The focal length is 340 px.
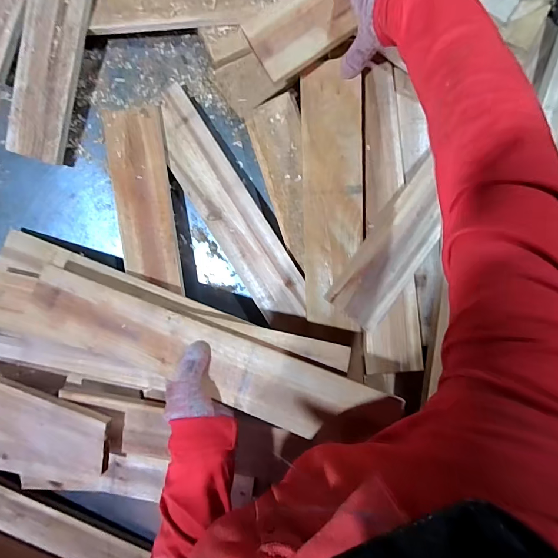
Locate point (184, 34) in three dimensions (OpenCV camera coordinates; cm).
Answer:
(-14.1, -36.4, 50.2)

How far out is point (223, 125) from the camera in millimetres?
510

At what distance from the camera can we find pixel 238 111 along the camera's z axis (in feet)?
1.613

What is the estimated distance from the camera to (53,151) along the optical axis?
1.616 feet

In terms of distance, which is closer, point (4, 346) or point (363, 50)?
point (363, 50)

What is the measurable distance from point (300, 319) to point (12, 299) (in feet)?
1.340

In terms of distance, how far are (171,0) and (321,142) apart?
286 mm

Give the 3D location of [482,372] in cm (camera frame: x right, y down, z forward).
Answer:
(11.4, 5.2, 18.8)

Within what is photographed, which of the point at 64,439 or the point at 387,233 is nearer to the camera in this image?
the point at 387,233

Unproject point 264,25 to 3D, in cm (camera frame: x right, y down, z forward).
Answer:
(-1.8, -30.9, 41.1)

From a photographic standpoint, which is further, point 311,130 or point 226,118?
point 226,118

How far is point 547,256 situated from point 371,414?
249mm

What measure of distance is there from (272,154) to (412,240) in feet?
0.752

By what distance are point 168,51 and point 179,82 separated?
4.8 centimetres

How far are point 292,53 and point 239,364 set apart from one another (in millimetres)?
383

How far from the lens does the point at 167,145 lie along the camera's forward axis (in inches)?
19.63

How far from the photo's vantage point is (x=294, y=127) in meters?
0.474

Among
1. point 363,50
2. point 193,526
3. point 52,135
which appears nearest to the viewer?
point 193,526

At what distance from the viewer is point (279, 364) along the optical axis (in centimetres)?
40.2

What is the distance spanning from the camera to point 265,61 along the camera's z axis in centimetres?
40.9

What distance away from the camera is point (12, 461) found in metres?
0.531

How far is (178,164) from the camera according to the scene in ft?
1.630

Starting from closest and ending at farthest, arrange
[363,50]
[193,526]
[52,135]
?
[193,526] < [363,50] < [52,135]
